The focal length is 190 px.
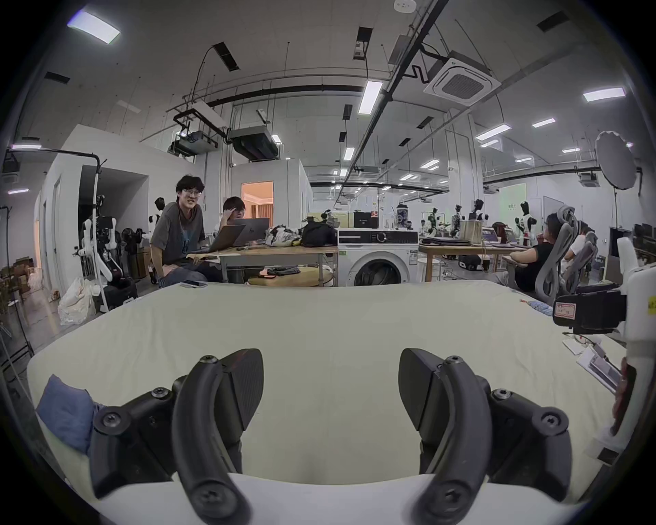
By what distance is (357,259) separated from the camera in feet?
4.256

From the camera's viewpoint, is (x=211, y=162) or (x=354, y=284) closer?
(x=354, y=284)

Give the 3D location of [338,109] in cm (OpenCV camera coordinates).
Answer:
(35.8, -549.6, 555.1)

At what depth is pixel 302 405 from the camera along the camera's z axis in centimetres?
28.1

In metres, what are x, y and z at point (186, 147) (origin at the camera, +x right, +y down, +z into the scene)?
(-3.968, -3.219, 3.835)

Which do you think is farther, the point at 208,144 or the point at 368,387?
the point at 208,144

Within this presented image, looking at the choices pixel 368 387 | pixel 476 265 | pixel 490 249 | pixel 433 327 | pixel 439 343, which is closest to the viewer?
pixel 368 387

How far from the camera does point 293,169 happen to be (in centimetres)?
578.0

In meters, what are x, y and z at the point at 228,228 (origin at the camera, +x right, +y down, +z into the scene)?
(-0.655, -0.225, 1.152)

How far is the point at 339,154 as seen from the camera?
25.535 feet

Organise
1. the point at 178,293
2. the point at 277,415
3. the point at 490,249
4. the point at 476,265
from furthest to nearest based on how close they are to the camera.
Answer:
the point at 476,265, the point at 490,249, the point at 178,293, the point at 277,415

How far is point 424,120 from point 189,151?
27.058 ft

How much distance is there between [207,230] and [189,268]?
16.233 ft

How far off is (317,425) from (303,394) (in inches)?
2.95

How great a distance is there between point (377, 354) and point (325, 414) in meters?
0.210

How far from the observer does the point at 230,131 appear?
159.11 inches

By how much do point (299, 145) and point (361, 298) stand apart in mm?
8576

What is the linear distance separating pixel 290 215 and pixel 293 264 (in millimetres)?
4980

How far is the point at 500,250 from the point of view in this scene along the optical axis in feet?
4.185

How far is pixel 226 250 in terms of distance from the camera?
4.099 ft

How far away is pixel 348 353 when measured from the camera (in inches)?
17.35

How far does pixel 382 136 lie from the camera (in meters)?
7.302
